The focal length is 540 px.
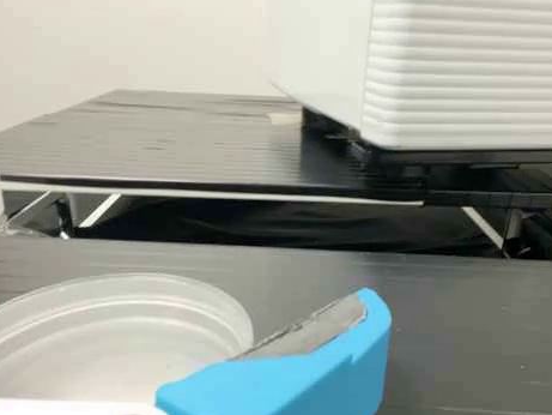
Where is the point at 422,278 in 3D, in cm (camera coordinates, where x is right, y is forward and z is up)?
(6.8, 24.8, -3.3)

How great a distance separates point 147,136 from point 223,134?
0.080 meters

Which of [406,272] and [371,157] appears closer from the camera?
[406,272]

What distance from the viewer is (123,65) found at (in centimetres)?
106.0

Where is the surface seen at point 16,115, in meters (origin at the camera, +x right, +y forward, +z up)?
(-0.511, 1.105, 0.179)

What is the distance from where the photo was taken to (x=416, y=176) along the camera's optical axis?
1.435 feet

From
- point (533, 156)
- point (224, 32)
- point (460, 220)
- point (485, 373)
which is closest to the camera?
point (485, 373)

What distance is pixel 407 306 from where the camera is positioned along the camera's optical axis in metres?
0.222

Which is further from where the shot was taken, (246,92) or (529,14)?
(246,92)

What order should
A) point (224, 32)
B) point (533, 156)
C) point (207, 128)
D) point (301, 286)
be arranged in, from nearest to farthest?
1. point (301, 286)
2. point (533, 156)
3. point (207, 128)
4. point (224, 32)

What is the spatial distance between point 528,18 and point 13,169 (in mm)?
374

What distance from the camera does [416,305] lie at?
223mm

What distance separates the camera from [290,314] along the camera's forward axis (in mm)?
217

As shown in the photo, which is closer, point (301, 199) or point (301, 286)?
point (301, 286)

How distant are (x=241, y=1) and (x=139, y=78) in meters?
0.242

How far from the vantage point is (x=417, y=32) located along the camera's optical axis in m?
0.315

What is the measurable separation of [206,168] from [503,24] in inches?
9.58

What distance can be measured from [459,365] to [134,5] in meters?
0.995

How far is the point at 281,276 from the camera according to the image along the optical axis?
0.251 metres

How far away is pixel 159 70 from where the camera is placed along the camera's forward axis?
3.476ft

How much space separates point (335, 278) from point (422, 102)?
14.0 centimetres

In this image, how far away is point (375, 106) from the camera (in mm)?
346

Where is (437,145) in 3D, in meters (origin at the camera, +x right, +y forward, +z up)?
(0.103, 0.342, 0.039)
